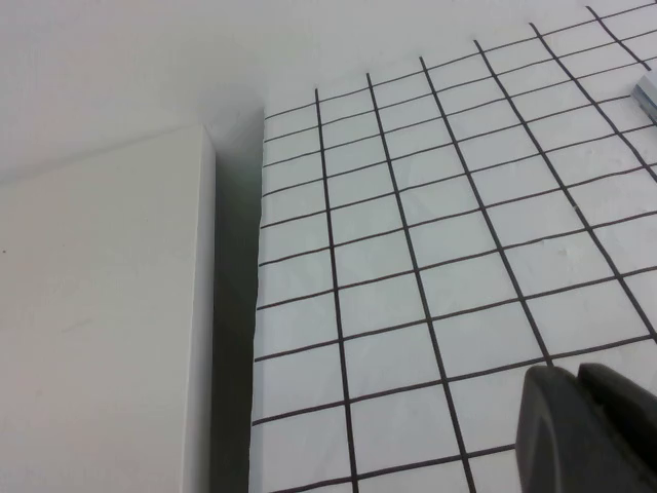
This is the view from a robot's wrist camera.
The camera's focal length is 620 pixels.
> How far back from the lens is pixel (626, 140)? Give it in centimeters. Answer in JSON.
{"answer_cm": 40.0}
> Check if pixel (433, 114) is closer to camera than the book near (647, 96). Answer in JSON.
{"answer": false}
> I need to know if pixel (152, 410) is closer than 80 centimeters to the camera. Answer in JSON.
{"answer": true}
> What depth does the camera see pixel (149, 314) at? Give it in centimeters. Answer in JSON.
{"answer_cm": 41.2}
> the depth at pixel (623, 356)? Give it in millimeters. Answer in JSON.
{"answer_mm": 286}
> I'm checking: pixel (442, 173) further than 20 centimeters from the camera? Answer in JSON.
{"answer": true}
